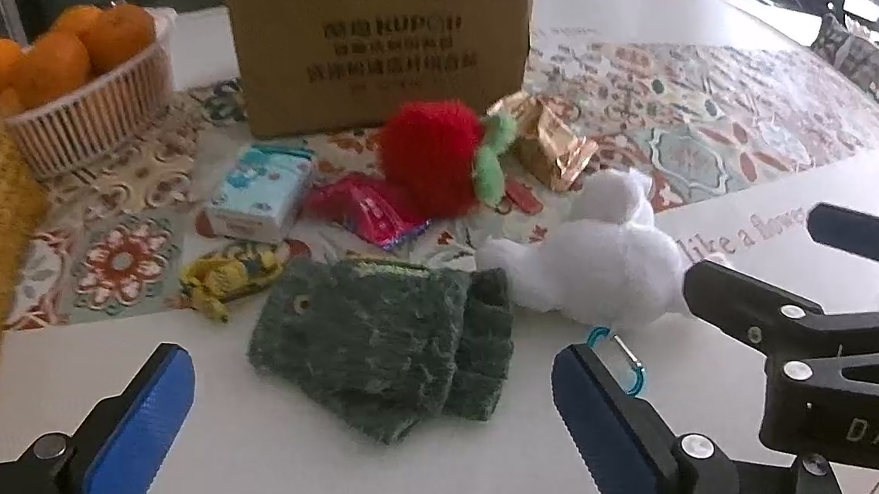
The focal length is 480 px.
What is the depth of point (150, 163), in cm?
37.4
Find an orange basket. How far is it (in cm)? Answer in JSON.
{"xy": [92, 102], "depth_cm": 34.4}
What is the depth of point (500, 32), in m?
0.341
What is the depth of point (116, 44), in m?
0.352
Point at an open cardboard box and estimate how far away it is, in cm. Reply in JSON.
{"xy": [379, 32], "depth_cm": 33.1}
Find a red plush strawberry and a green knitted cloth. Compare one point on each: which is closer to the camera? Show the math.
Red plush strawberry: at (433, 164), depth ≈ 28.4 cm
Green knitted cloth: at (386, 350), depth ≈ 20.8 cm
Compare the depths: 20.8 < 28.4
Closer: green knitted cloth
